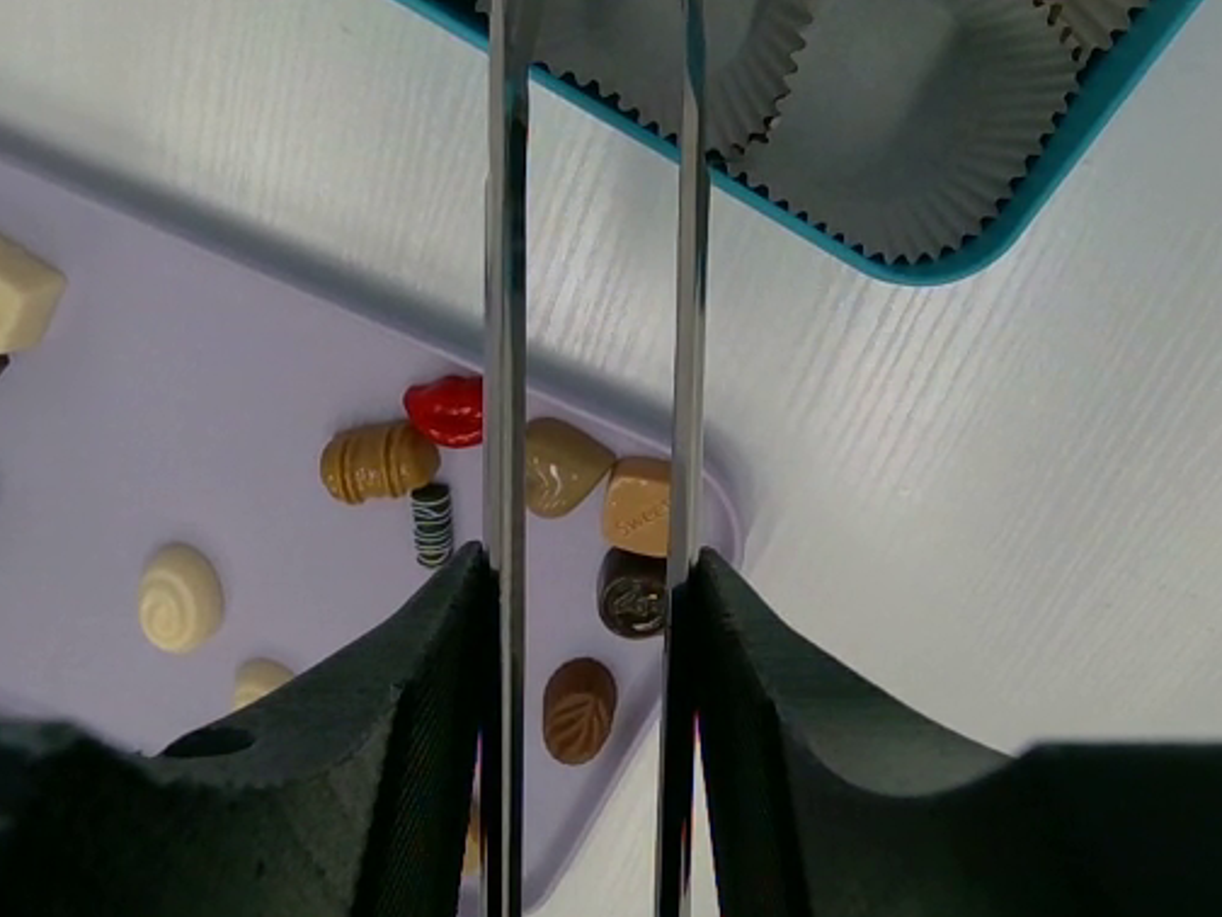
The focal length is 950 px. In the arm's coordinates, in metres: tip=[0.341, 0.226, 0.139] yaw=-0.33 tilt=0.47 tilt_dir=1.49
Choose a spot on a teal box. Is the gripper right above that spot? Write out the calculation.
Teal box: pixel (968, 268)
Going straight down, the gripper lands at: (654, 335)
Error right in the image ~ 0.066 m
Error up in the image ~ 0.034 m
Image right, in the arm's axes = (cos(yaw), sin(yaw)) = (cos(-0.33), sin(-0.33)) = (0.946, -0.324)
Image up, in the arm's axes = (-sin(yaw), cos(yaw)) = (0.324, 0.946)
Move = error right * image right + error up * image up = 0.066 * (0.946, -0.324) + 0.034 * (0.324, 0.946) = (0.073, 0.011) m
New position = tip + move = (0.341, 0.226) + (0.073, 0.011) = (0.414, 0.237) m
Length of the move = sqrt(0.073**2 + 0.011**2) = 0.074 m
Lined up (within 0.02 m)? 0.074 >= 0.02, so no
